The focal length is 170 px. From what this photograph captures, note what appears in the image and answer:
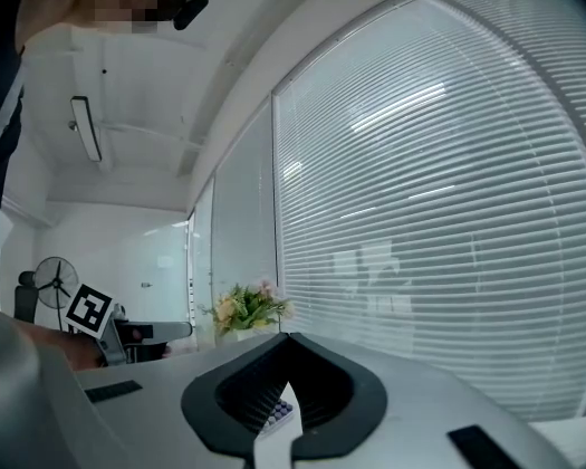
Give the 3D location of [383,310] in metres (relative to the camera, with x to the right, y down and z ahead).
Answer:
(0.247, 0.206, 0.398)

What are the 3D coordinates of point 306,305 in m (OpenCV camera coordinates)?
(0.051, 0.271, 0.607)

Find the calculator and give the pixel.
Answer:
(275, 411)

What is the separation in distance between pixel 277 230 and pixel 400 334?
24.29 inches

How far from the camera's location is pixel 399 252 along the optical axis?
38.7cm

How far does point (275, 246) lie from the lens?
2.548 feet

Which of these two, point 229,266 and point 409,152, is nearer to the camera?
point 409,152

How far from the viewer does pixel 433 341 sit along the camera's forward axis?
0.286 m

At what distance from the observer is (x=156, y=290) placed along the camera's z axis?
7.344 ft

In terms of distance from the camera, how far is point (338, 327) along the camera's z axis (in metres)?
0.494

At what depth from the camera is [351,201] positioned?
0.510m

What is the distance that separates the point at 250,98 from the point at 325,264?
57.50 inches

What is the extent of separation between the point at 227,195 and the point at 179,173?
8.292 feet

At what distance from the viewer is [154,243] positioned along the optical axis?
2.406m

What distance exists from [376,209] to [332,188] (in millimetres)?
183

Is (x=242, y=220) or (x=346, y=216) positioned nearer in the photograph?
(x=346, y=216)

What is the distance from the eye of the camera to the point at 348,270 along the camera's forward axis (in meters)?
0.494

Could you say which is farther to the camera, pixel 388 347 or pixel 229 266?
pixel 229 266
